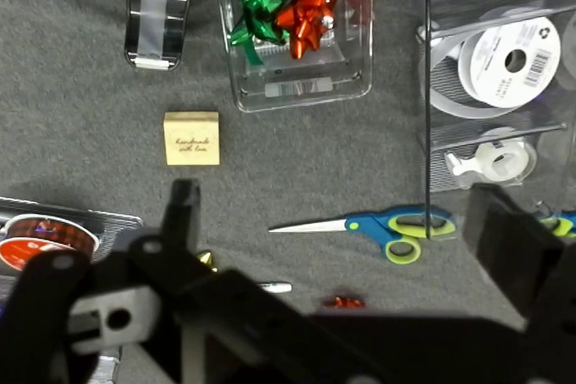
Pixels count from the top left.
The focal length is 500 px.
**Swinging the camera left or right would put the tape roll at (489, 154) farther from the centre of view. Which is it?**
Left.

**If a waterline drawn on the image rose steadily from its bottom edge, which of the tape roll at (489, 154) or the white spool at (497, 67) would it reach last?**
The white spool.

